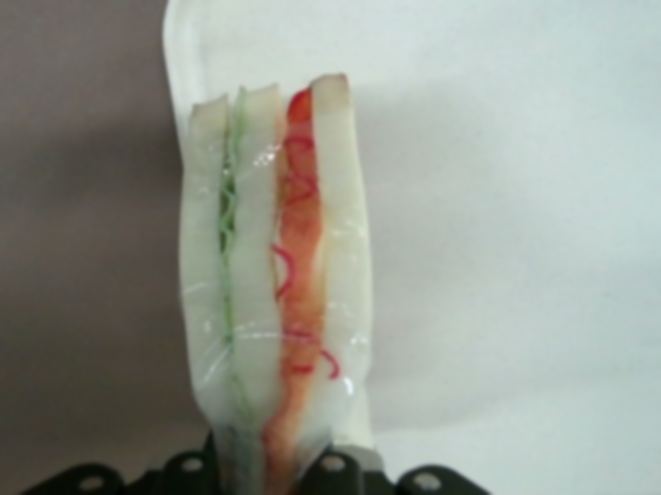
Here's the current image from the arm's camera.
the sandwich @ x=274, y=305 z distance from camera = 13.7 centimetres
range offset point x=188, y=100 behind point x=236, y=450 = 8.0 centimetres
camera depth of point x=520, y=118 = 21.4 centimetres
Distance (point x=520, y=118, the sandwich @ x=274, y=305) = 13.0 centimetres
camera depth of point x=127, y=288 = 24.2 centimetres
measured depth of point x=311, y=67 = 20.9 centimetres
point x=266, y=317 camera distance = 13.7 centimetres
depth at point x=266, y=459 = 12.8 centimetres
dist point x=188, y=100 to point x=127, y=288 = 8.7 centimetres
